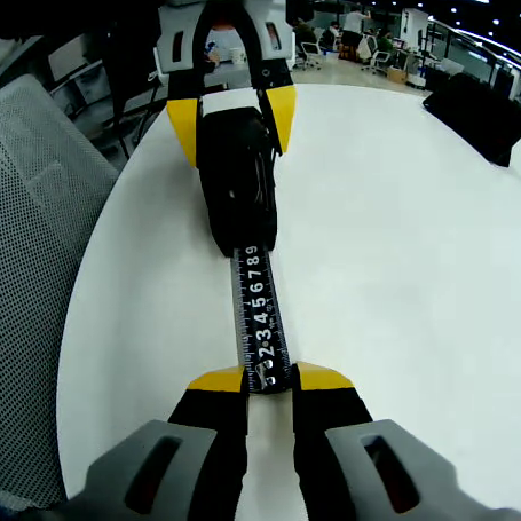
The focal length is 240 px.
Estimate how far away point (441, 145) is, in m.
0.270
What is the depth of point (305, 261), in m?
0.165
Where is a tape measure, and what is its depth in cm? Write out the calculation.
Position in the image: (260, 332)
Edges: (237, 324), (279, 316)
Size in pixels = √((279 − 237)² + (324 − 316)²) = 43 px
Actual size ≈ 2.4 cm
Depth = focal length × actual size / size in pixels = 240 × 2.4 / 43 = 13.4 cm
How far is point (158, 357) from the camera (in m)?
0.130
